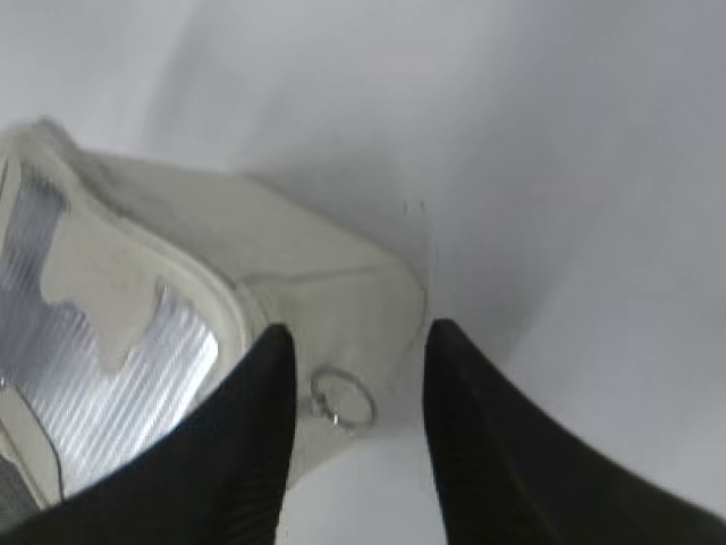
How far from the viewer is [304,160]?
34.7 centimetres

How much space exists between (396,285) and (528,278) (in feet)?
0.216

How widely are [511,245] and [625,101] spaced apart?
0.273 ft

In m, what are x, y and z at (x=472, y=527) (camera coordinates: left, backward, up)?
(-0.016, -0.081, -0.040)

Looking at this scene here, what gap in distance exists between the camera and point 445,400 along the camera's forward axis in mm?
99

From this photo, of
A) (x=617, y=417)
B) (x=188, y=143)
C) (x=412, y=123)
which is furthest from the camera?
(x=188, y=143)

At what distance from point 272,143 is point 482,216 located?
15.0cm

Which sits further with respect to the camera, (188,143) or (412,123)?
(188,143)

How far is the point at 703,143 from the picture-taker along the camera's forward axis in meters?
0.240

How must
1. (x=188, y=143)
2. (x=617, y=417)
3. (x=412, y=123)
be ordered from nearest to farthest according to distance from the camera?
(x=617, y=417), (x=412, y=123), (x=188, y=143)

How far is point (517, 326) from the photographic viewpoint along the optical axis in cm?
27.3

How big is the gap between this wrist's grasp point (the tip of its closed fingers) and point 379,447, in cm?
20.3

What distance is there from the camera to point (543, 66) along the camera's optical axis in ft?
0.907

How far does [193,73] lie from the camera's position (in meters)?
0.398

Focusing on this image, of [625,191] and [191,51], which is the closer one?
[625,191]

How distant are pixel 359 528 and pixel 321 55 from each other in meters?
0.278

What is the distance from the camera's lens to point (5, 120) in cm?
51.1

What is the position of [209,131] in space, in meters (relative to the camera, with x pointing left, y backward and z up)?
(0.109, -0.389, 0.084)

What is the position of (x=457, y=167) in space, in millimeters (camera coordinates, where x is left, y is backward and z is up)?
(-49, -296, 45)

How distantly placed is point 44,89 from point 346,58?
0.304 metres

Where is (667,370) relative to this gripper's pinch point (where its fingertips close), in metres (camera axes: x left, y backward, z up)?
(-0.131, -0.121, -0.026)

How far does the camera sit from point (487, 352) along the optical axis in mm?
280

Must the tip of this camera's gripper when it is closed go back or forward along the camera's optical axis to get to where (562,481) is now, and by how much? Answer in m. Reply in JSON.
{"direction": "back", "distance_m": 0.056}

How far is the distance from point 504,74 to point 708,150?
0.101 m

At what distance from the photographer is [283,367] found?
0.105 metres

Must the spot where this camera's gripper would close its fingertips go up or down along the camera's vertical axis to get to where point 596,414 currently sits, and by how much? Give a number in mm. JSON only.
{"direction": "down", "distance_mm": 49}

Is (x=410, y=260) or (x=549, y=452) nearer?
(x=549, y=452)
